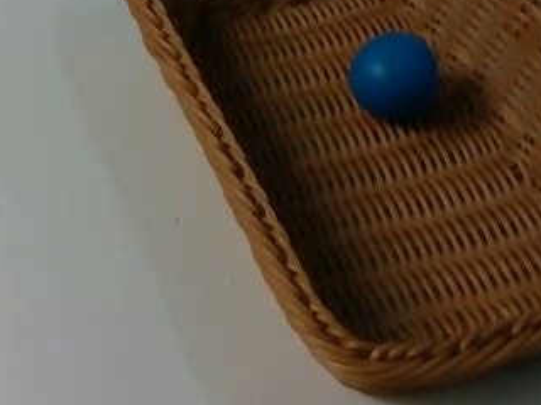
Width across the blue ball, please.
1.7 in.
